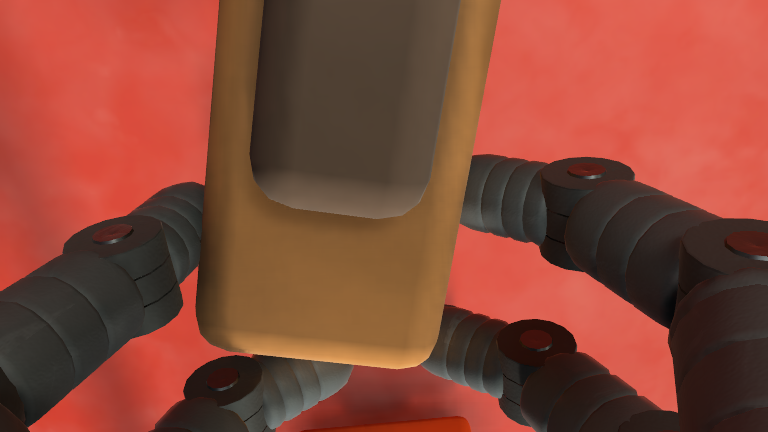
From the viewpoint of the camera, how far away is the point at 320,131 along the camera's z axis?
89 millimetres

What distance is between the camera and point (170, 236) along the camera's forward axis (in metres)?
0.11

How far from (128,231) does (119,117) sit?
0.825 ft

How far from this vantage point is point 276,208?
108 millimetres

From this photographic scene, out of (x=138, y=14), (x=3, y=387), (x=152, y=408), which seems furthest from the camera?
(x=152, y=408)

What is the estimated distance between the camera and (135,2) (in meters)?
0.30

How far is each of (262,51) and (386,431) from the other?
0.35m

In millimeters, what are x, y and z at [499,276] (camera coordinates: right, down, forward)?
(73, 38, 380)

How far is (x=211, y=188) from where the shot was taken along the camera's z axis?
0.11 metres

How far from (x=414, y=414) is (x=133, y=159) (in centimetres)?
25.8

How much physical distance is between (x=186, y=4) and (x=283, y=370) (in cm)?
23.5

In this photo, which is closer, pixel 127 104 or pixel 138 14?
pixel 138 14

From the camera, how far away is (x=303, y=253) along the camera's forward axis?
11.1cm

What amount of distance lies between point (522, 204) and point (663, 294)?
32 mm

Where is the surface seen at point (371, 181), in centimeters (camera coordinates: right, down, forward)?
(-0.2, -0.5, 9.2)

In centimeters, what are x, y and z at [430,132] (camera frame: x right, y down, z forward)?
(0.7, -1.3, 9.3)

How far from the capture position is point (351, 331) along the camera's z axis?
115mm

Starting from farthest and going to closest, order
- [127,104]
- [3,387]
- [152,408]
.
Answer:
[152,408], [127,104], [3,387]

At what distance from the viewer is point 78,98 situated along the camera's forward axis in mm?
319

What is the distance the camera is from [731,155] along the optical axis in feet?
1.14

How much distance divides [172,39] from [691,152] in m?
0.29

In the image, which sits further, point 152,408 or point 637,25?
point 152,408

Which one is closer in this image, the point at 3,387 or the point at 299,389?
the point at 3,387
